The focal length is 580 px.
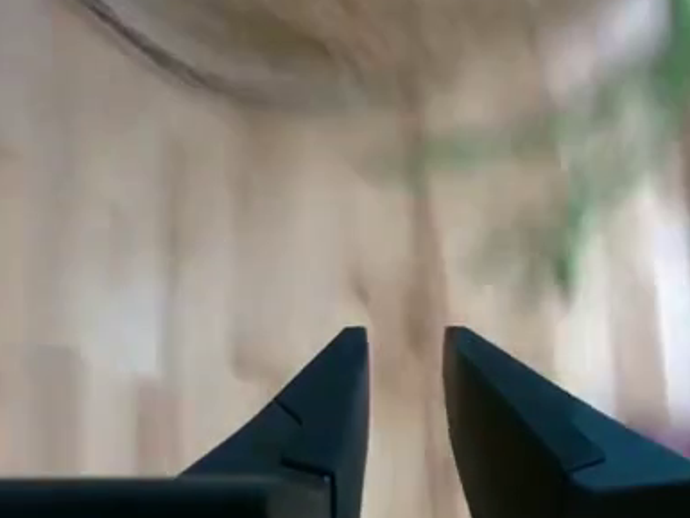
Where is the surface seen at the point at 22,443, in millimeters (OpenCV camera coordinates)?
(-187, 107, 343)

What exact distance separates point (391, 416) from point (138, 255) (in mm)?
190

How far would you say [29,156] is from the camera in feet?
1.203

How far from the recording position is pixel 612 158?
431 mm

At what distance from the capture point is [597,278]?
0.413 m

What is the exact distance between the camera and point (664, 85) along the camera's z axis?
451 millimetres

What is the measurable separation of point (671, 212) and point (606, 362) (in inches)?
5.03

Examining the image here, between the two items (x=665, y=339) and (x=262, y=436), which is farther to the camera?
(x=665, y=339)

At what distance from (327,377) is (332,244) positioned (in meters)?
0.306

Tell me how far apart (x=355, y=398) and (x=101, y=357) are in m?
0.319

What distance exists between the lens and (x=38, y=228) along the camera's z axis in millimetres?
361

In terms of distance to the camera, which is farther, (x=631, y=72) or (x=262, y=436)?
(x=631, y=72)

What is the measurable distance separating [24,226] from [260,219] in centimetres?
14.2

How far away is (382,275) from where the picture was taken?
38.9 cm

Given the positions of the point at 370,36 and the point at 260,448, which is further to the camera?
the point at 370,36

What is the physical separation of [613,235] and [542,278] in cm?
6.8

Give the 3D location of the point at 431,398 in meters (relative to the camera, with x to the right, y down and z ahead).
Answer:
(0.057, 0.092, 0.383)

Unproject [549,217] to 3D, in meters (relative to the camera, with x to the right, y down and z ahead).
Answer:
(0.148, -0.030, 0.415)

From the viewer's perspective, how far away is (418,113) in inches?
16.14

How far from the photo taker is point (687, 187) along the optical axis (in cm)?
43.6

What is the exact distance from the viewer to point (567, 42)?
442 mm
